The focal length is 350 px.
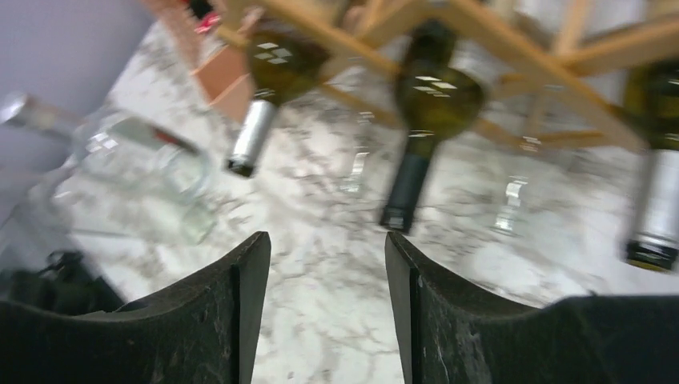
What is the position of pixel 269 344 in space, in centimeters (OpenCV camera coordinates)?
(-8.9, 18.6, 42.8)

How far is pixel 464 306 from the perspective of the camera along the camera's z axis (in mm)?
69

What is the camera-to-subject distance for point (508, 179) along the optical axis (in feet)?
1.246

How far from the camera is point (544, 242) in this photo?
0.354m

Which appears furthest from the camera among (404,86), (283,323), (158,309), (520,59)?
(283,323)

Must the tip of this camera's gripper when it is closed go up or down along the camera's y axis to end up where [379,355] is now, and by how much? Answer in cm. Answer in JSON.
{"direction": "down", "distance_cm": 16.0}

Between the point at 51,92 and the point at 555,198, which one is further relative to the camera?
the point at 51,92

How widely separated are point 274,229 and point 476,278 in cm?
25.4

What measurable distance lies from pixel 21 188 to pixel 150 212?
1.094ft

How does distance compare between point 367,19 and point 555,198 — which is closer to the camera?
point 367,19

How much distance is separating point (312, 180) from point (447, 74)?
0.256 meters

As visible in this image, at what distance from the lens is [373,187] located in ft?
1.409

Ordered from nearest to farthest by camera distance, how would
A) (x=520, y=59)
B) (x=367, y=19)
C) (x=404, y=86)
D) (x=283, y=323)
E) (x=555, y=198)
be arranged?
(x=520, y=59)
(x=404, y=86)
(x=367, y=19)
(x=555, y=198)
(x=283, y=323)

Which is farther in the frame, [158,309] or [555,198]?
[555,198]

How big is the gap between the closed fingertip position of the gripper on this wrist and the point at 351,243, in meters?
0.277

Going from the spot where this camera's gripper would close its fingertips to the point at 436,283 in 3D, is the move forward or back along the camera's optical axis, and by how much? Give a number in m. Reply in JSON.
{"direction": "back", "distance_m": 0.061}

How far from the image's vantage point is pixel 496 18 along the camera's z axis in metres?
0.203

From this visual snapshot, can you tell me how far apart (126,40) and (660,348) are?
833mm

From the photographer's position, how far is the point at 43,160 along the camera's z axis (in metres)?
0.658

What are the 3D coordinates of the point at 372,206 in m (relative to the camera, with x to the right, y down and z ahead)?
(0.038, 0.015, 0.424)

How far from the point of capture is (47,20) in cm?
56.3

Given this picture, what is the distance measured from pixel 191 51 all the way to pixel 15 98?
239mm

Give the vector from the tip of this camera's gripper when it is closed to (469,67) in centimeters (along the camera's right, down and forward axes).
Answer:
(9.2, -10.5, 8.4)

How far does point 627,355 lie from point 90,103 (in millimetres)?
840

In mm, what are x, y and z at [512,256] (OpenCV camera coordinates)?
(178, 65, 361)

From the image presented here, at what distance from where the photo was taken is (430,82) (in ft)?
0.808

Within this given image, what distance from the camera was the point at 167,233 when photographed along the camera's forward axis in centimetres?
52.2
